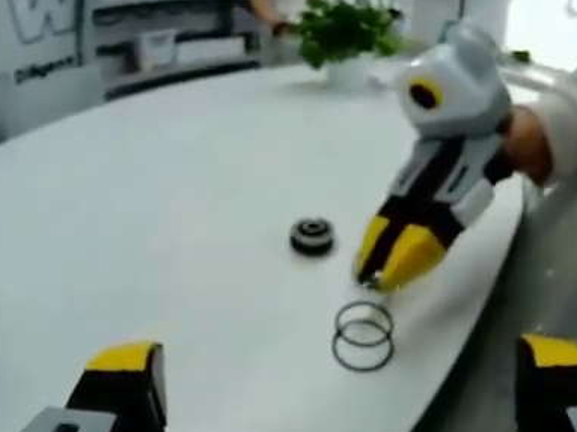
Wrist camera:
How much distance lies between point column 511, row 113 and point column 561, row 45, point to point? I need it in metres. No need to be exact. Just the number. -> 5.00
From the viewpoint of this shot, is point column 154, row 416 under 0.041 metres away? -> no
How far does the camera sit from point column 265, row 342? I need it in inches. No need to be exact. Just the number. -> 9
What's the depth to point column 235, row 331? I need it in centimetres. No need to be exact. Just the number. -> 23
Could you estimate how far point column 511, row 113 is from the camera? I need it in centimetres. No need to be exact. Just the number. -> 20
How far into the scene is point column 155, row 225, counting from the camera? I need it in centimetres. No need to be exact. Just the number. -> 35
